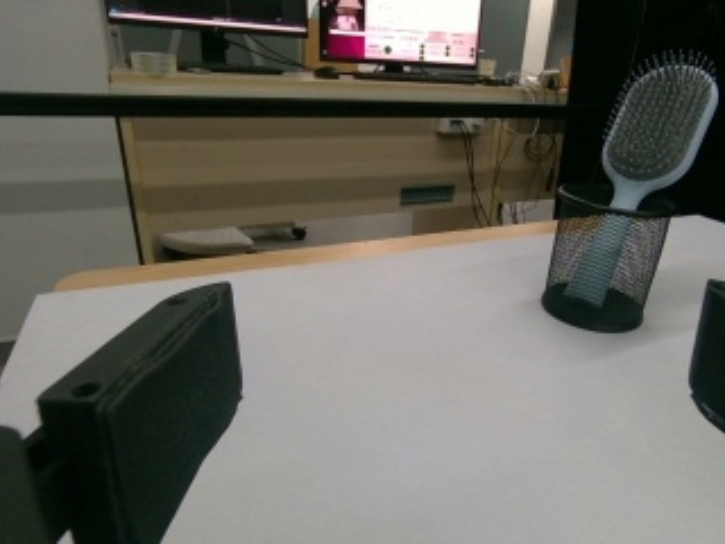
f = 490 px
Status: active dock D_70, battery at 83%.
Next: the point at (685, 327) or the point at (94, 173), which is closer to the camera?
the point at (685, 327)
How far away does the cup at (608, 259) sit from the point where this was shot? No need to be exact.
0.3 m
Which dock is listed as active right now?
D_70
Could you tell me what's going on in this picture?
A dark gripper reaches over a pale tabletop where a hairbrush stands in a black mesh holder, with a desk and two monitors in the background.
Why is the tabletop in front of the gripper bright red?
It isn't red; it's a pale whitish grey.
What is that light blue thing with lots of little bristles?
A hairbrush.
